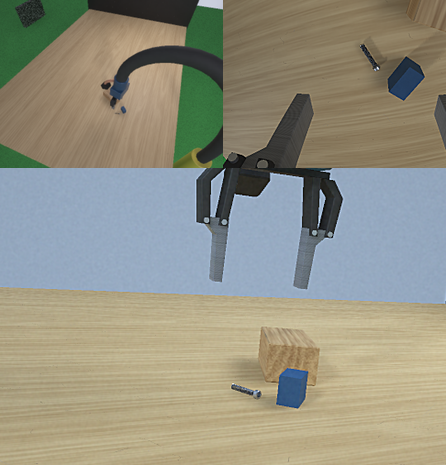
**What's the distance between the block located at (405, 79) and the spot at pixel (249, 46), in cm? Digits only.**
17.9

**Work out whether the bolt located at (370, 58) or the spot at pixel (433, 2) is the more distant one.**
bolt located at (370, 58)

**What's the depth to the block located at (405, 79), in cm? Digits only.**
17.0

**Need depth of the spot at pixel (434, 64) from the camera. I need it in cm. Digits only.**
18.2

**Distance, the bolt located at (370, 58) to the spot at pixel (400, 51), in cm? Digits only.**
3.1

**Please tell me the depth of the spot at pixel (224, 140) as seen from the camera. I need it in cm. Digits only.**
33.9

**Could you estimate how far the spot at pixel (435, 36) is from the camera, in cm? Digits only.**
16.8

